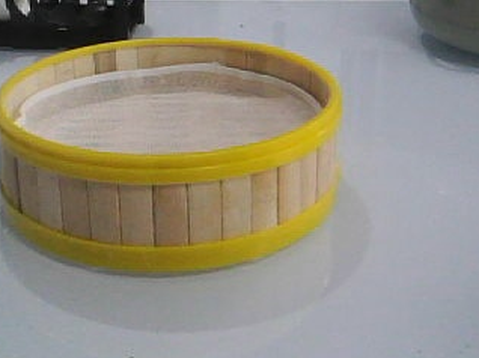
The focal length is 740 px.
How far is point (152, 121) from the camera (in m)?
0.52
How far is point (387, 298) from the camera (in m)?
0.39
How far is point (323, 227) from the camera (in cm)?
44.8
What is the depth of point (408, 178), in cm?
50.6
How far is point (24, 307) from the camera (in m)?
0.38
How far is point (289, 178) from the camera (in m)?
0.41
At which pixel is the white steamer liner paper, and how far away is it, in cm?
(163, 109), 54.6 cm
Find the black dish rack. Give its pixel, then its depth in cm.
(33, 18), 75.7 cm
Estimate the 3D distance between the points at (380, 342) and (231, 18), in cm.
60.0
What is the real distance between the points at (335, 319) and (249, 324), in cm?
4.3
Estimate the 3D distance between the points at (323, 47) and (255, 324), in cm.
46.6
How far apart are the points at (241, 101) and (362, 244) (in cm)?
16.7
